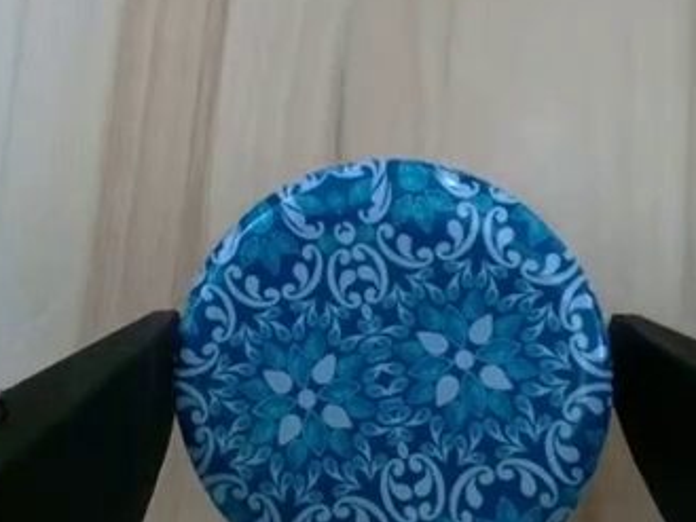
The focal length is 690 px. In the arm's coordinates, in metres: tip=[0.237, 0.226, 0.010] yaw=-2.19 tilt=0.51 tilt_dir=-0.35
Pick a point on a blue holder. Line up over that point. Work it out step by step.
Blue holder: pixel (394, 381)
Where the gripper would land: (405, 345)
Gap right in the picture ≈ -0.001 m
Gap up in the picture ≈ -0.004 m
Picture right, in the arm's axes = (cos(yaw), sin(yaw)) = (cos(-2.19), sin(-2.19)) = (-0.580, -0.814)
Picture up, in the arm's axes = (-sin(yaw), cos(yaw)) = (0.814, -0.580)
Move = gap right · picture right + gap up · picture up = -0.001 · (-0.580, -0.814) + (-0.004) · (0.814, -0.580) = (-0.003, 0.003) m
New position = tip + move = (0.237, 0.226) + (-0.003, 0.003) = (0.234, 0.229) m
Length of the move = √((-0.003)² + 0.003²) = 0.004 m
Lined up before moving (within 0.02 m)? 0.004 < 0.02, so yes
